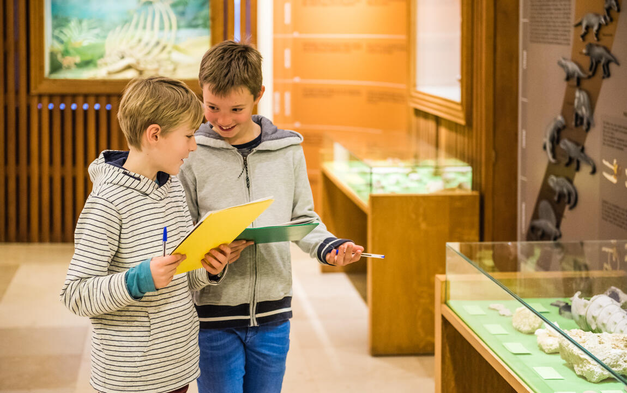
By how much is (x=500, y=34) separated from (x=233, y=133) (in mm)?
3000

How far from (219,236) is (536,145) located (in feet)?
9.97

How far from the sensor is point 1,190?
806 cm

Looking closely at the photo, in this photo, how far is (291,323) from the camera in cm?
544

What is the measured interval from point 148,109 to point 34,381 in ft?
9.78

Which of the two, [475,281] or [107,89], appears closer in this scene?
[475,281]

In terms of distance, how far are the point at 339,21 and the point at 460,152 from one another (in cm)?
337

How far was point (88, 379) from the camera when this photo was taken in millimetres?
4387

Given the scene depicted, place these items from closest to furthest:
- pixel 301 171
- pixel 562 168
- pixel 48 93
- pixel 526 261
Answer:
1. pixel 301 171
2. pixel 526 261
3. pixel 562 168
4. pixel 48 93

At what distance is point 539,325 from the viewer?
235 cm

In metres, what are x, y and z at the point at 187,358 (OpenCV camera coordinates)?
(-0.34, 0.44, 2.04)

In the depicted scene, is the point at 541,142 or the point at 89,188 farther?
the point at 89,188

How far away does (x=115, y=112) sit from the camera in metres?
8.09

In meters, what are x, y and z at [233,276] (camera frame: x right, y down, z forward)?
(-0.25, 0.25, 2.32)

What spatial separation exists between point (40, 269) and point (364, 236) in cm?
299

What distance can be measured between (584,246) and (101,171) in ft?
7.08

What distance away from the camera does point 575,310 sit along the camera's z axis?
8.44 feet

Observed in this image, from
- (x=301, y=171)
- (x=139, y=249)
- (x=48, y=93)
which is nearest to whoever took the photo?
(x=139, y=249)

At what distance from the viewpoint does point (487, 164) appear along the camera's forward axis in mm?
4824

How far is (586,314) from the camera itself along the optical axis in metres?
2.52

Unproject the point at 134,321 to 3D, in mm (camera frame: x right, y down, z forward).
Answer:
(-463, 322, 1947)

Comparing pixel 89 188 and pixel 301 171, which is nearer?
pixel 301 171

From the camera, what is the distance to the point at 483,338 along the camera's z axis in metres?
2.73
